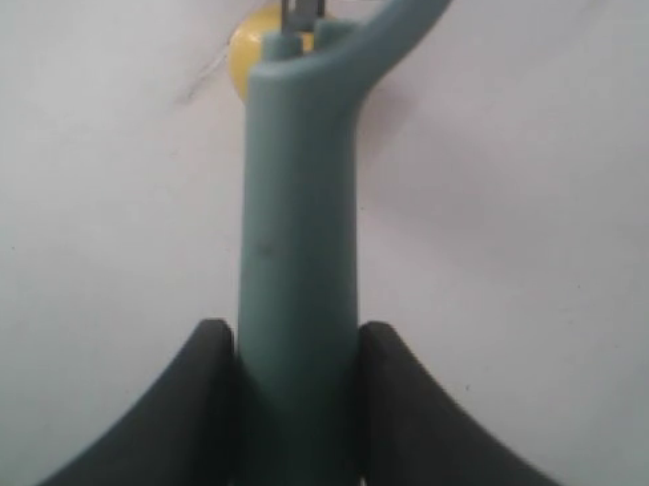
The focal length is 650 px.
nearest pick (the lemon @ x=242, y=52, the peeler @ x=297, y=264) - The peeler
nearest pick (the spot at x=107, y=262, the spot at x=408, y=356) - The spot at x=408, y=356
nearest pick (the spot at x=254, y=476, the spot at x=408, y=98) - The spot at x=254, y=476
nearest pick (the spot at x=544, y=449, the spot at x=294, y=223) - The spot at x=294, y=223
